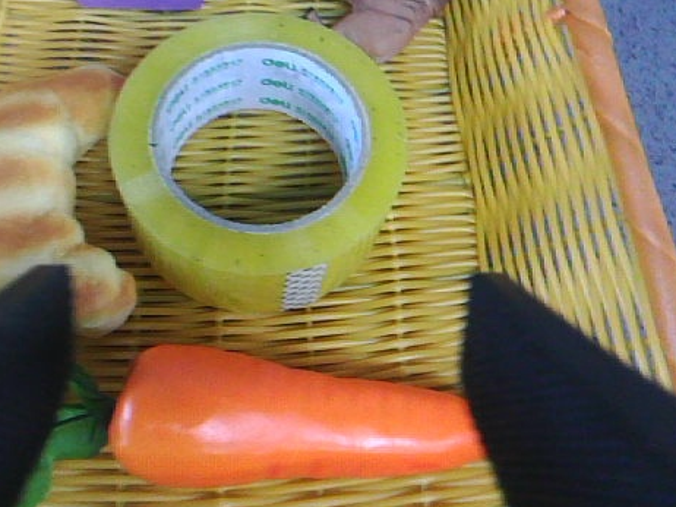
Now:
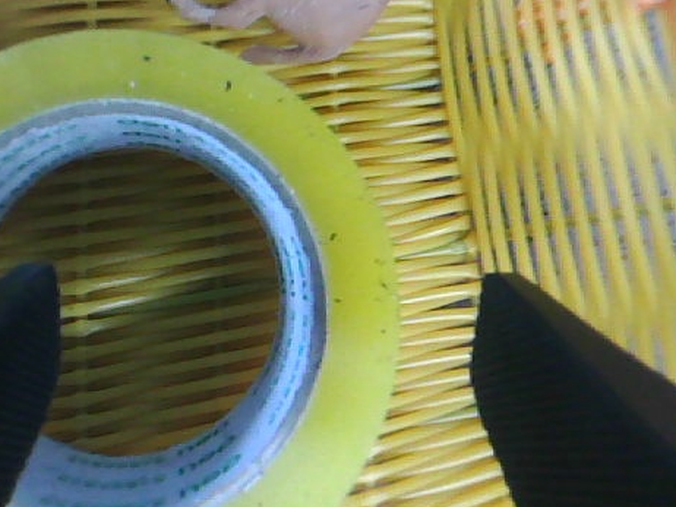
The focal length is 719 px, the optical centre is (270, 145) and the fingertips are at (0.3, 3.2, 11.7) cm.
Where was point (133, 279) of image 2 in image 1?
[257, 180]
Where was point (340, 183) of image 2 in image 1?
[378, 86]
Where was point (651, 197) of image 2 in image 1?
[566, 122]
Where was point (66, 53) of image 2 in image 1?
[240, 20]
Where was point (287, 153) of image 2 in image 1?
[350, 70]
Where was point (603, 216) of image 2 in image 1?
[540, 139]
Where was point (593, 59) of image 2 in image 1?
[532, 56]
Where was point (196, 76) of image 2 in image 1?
[306, 34]
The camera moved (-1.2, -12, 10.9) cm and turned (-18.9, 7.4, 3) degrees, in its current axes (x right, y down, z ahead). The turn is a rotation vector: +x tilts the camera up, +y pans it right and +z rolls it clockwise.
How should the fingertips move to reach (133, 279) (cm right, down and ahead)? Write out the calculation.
In image 1: (257, 180)
Lens distortion: small
With the camera's turn undone = (257, 180) rotated by (18.9, -7.4, -3) degrees = (156, -61)
Parallax in y = -61 - 279 = -340 px
Pixels from centre = -61 - 145 = -206 px
Depth = (focal length * move down - pixels from centre * move ahead) / parallax = (719 * (-12) - (-206) * 10.9) / (-340) = (-8628 - (-2245.4)) / (-340) = -6382.6 / (-340) = 18.8 cm
Right of the camera = (x - centre x) * depth / focal length = (133 - 270) * 18.8 / 719 = -3.6 cm
Down from the camera = (y - centre y) * depth / focal length = (279 - 145) * 18.8 / 719 = 3.5 cm
Offset = (right, down, depth) - fingertips = (-3.6, 3.5, 18.8) - (0.3, 3.2, 11.7) = (-3.9, 0.3, 7.1) cm
Would the fingertips close on that exact spot? no
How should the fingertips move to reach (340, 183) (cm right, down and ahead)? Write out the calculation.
In image 1: (378, 86)
Lens distortion: small
With the camera's turn undone = (378, 86) rotated by (18.9, -7.4, -3) degrees = (279, -171)
Parallax in y = -171 - 183 = -354 px
Pixels from centre = -171 - 145 = -316 px
Depth = (focal length * move down - pixels from centre * move ahead) / parallax = (719 * (-12) - (-316) * 10.9) / (-354) = (-8628 - (-3444.4)) / (-354) = -5183.6 / (-354) = 14.6 cm
Right of the camera = (x - centre x) * depth / focal length = (340 - 270) * 14.6 / 719 = 1.4 cm
Down from the camera = (y - centre y) * depth / focal length = (183 - 145) * 14.6 / 719 = 0.8 cm
Offset = (right, down, depth) - fingertips = (1.4, 0.8, 14.6) - (0.3, 3.2, 11.7) = (1.1, -2.4, 2.9) cm
Would the fingertips close on that exact spot? no
